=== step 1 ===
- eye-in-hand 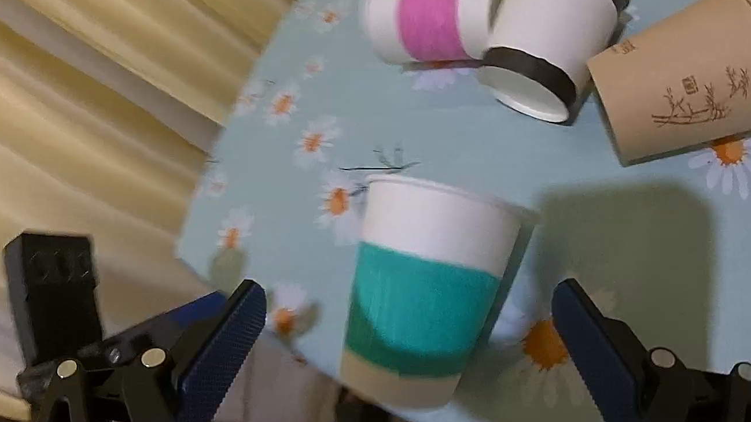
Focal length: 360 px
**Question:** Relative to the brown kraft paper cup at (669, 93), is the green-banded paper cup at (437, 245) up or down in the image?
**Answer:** down

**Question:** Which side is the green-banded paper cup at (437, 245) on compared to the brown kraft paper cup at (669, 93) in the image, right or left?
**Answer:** left

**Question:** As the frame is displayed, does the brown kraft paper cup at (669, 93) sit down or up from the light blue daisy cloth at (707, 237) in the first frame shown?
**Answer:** up

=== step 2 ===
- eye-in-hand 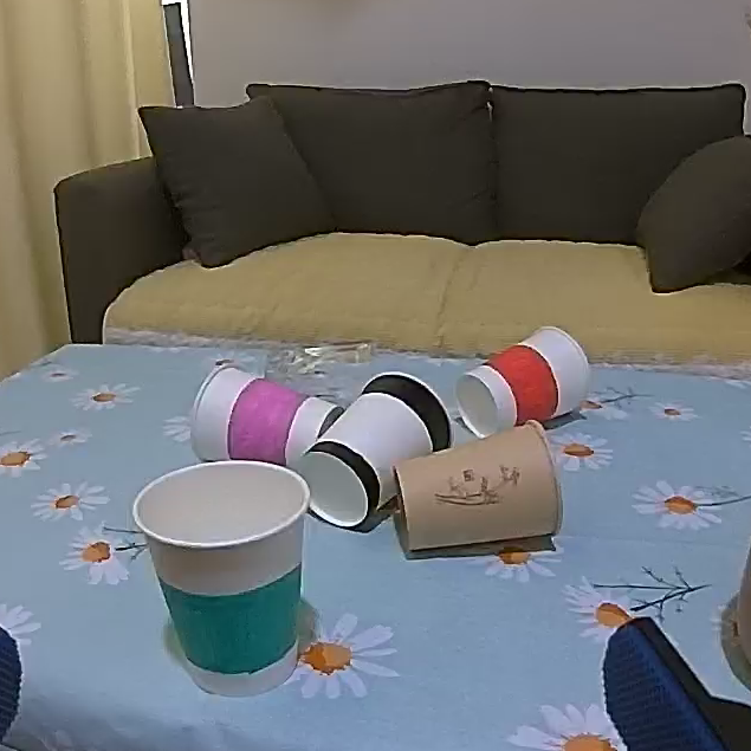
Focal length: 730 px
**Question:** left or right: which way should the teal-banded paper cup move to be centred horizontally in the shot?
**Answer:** right

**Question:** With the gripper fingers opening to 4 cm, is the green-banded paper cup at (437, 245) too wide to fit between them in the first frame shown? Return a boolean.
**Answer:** true

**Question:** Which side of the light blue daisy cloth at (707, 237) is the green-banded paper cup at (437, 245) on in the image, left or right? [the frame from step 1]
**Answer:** left

